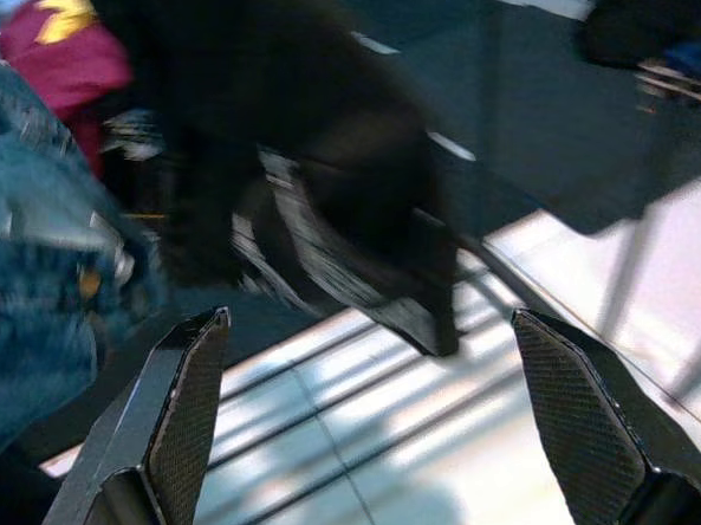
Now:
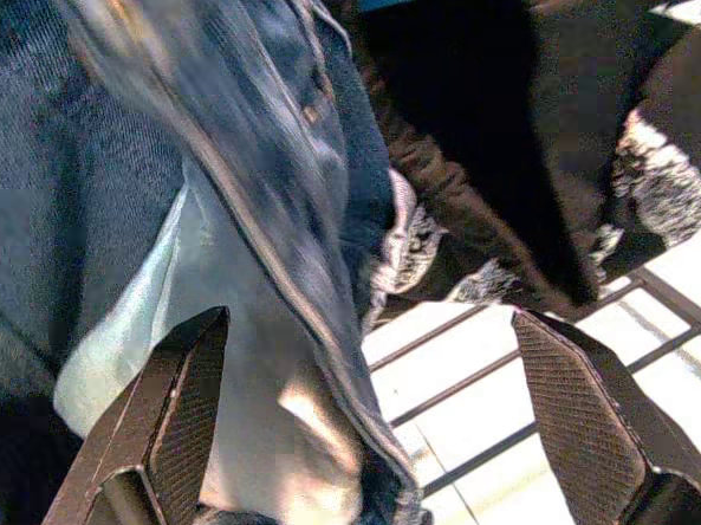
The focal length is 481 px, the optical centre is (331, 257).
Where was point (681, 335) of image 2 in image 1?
hidden
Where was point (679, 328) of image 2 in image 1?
hidden
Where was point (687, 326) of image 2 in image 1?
hidden
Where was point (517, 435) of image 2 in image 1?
[410, 436]
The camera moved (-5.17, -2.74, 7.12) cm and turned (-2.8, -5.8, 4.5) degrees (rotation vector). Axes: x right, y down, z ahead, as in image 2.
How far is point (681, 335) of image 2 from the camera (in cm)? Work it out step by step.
In image 1: hidden, so can't triangulate
Estimated depth ≈ 77.7 cm
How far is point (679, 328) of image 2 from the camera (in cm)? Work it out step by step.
In image 1: hidden, so can't triangulate
Estimated depth ≈ 78.3 cm
